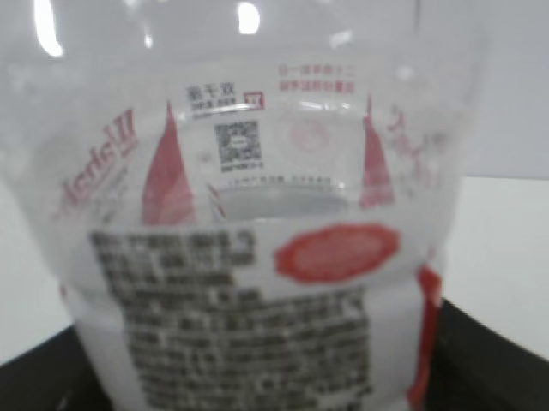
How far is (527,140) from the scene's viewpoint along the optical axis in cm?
31.6

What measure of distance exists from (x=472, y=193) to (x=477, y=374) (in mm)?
291

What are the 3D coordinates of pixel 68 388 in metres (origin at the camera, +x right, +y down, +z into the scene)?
(-0.030, 0.029, 0.061)

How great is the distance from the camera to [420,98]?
309mm

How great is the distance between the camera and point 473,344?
0.073m

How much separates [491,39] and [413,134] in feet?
0.265

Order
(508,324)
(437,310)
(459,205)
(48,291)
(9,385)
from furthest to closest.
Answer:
(459,205) → (48,291) → (508,324) → (437,310) → (9,385)

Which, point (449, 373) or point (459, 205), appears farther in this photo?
point (459, 205)

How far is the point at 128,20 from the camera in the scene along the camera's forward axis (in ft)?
1.062

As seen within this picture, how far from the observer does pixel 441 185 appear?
331 millimetres

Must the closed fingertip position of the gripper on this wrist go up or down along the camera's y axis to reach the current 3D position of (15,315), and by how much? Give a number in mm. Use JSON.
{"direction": "down", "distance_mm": 52}

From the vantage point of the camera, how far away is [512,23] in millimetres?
275

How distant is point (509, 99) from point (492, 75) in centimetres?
2.2

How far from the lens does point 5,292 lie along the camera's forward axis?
27.8 cm

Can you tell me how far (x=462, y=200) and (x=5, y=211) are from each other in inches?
14.68

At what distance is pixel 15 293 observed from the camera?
0.276 m

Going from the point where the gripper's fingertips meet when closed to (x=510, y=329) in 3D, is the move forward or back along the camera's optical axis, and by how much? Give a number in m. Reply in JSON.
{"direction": "forward", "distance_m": 0.101}

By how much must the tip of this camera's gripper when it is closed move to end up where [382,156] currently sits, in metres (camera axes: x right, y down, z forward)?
(0.086, -0.052, 0.216)

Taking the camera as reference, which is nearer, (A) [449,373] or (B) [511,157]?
(A) [449,373]

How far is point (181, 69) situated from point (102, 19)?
0.227 ft

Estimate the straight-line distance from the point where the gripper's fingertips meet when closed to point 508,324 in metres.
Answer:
0.168

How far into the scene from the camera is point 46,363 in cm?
6.9

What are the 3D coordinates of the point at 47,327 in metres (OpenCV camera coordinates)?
(-0.134, 0.081, 0.250)

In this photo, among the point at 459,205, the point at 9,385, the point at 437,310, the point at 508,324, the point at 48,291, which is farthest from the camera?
the point at 459,205

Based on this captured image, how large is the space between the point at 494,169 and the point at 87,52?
0.340 m

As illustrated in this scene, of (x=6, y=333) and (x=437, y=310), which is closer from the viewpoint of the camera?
(x=437, y=310)

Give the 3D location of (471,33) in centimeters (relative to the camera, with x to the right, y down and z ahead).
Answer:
(12.9, -10.3, 28.1)
